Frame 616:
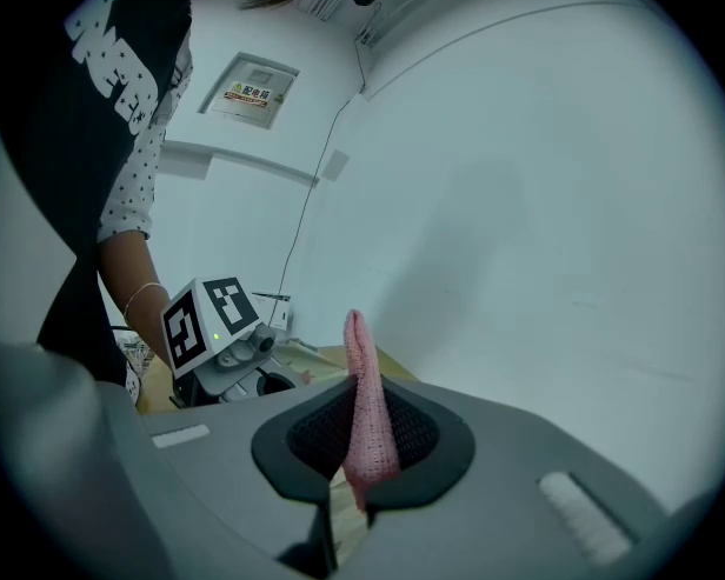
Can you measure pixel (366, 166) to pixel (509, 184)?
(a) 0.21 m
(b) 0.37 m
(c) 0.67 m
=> (c)
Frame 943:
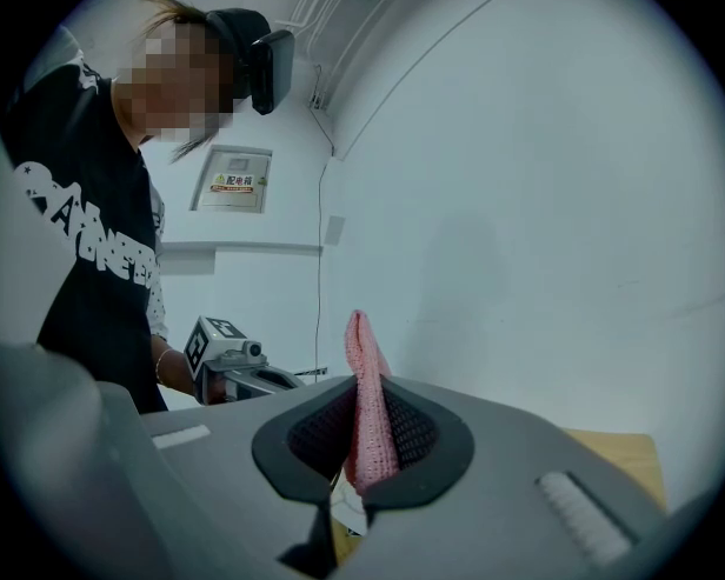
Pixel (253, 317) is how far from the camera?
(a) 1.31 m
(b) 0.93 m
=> (b)
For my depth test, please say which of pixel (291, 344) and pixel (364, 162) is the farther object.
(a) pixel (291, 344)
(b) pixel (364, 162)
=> (a)
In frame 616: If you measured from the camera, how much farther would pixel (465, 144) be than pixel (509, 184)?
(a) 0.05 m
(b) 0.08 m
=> (b)
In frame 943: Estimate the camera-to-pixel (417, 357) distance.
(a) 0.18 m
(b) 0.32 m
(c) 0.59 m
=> (c)
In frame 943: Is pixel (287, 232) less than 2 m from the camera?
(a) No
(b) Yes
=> (b)
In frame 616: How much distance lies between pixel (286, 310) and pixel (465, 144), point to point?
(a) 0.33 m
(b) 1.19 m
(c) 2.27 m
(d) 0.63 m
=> (b)
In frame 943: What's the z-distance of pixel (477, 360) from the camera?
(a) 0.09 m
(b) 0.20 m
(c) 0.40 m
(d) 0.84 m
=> (c)
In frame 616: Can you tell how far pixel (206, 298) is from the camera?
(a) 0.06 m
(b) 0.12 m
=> (b)
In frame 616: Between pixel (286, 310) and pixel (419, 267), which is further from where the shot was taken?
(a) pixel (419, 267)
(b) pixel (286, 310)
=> (b)
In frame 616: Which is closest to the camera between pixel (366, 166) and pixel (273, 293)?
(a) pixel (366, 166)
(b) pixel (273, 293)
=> (a)
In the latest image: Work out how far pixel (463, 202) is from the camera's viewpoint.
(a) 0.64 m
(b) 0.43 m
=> (b)
